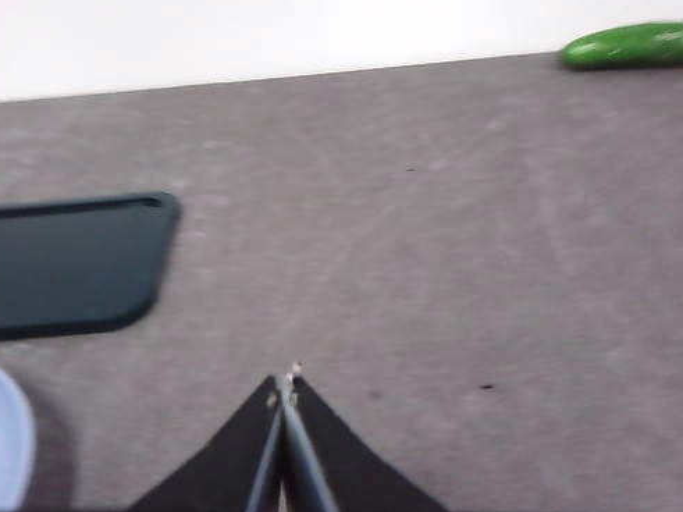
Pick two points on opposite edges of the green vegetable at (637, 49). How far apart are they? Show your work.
Real size ≈ 4.4 cm
Edges: (637, 24), (638, 68)
Size in the image = √((638 - 637)² + (68 - 24)²) = 44 px
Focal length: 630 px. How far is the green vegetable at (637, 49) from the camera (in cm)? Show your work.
Depth = focal length · real size / size in the image = 630 · 4.4 / 44 = 63.0 cm
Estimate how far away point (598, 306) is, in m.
0.337
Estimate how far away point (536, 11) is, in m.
0.714
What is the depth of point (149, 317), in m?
0.363
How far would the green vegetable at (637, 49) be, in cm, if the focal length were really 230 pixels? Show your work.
Depth = focal length · real size / size in the image = 230 · 4.4 / 44 = 23.0 cm
